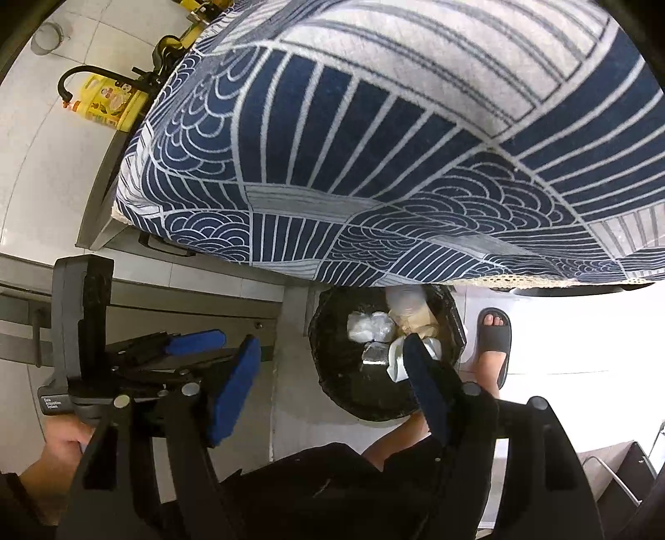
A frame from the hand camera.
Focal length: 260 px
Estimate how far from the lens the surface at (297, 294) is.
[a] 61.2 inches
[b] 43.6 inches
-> b
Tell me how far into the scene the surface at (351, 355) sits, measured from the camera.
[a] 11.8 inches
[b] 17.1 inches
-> b
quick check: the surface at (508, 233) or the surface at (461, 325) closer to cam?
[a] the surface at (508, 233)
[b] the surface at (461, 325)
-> a
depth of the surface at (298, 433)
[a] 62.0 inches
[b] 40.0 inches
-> b
